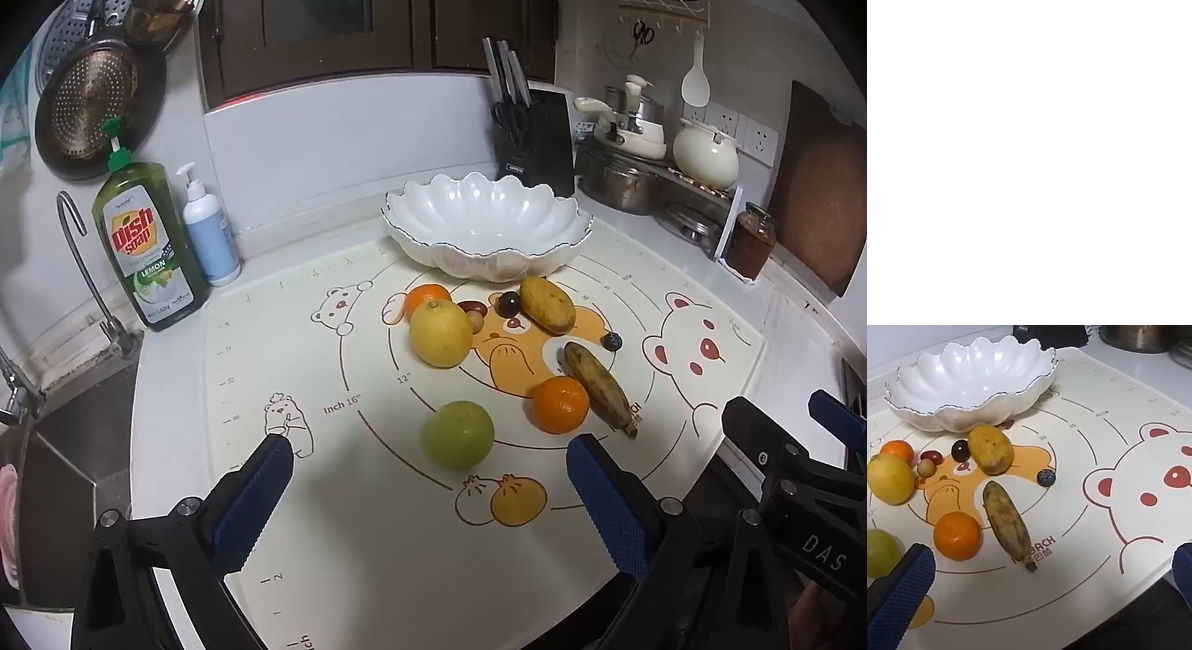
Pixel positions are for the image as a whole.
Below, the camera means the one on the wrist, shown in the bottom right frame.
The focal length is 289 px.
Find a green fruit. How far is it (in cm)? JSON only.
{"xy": [876, 551], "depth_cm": 21.7}
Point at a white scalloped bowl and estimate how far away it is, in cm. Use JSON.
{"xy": [974, 383], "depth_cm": 51.5}
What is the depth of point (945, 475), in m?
0.341
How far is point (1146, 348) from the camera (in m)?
0.632
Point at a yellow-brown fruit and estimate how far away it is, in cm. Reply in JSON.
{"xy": [990, 448], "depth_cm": 32.6}
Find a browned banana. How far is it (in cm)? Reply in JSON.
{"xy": [1008, 526], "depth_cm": 25.4}
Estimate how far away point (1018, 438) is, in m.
0.393
